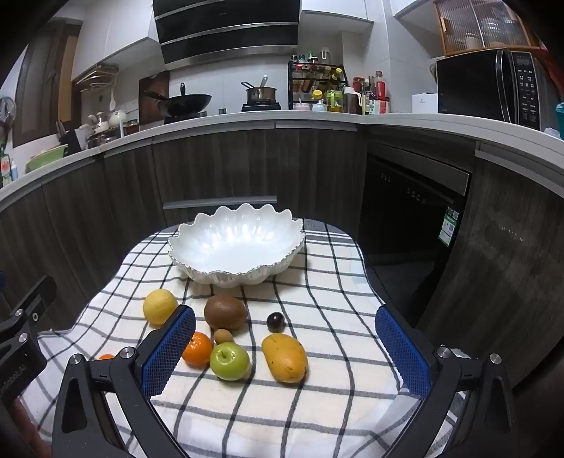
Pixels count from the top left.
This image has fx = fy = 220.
(1) how far away is the orange mandarin at column 198, row 349 from the lemon at column 159, row 305
[mm] Just the number.
Solution: 101
(2) is the long white counter at column 317, row 118 more distant from the lens than the white bowl at column 236, row 243
Reply YES or NO.
Solution: YES.
(3) What's the spatial distance between the wok at column 187, row 102 and the small pot at column 261, row 93, in mm? Just the number.
Solution: 399
(4) Using depth, how far is the small kiwi at column 223, row 335 from pixel column 404, row 297, in mm? Just the number.
Solution: 595
